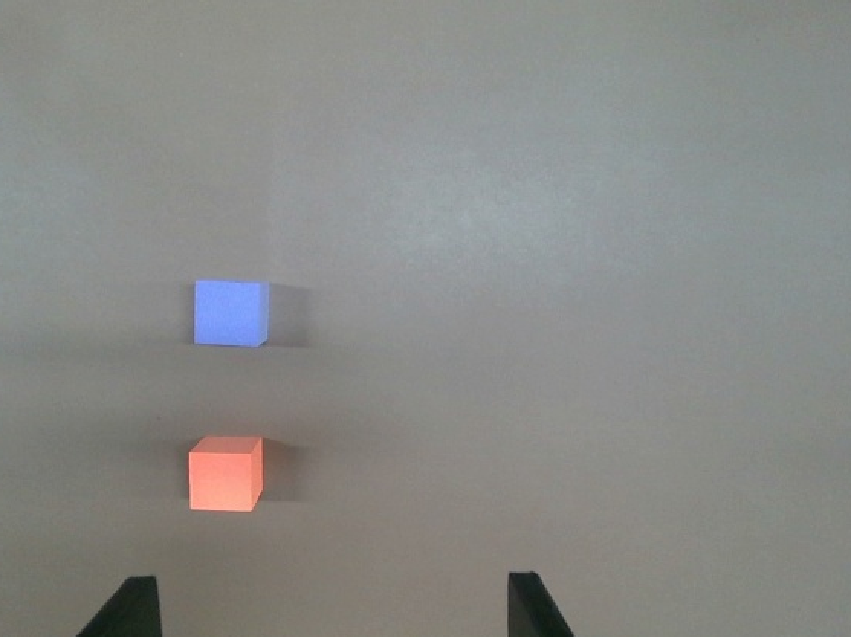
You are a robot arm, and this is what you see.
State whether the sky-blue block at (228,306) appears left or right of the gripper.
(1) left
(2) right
(1)
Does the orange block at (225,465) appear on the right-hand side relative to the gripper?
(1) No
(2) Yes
(1)
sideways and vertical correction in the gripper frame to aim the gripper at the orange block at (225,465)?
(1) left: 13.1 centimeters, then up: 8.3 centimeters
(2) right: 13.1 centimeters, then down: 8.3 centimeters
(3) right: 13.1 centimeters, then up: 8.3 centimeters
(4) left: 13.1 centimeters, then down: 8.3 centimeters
(4)
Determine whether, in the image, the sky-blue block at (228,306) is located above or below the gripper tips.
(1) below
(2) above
(2)
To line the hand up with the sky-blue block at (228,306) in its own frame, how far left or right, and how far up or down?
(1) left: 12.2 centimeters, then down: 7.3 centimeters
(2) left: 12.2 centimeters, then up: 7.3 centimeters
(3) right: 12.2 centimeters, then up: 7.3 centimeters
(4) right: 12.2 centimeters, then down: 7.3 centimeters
(2)
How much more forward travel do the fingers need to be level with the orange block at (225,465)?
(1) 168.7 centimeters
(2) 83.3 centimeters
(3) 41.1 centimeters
(3)
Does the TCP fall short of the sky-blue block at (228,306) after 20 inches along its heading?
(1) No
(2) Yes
(1)
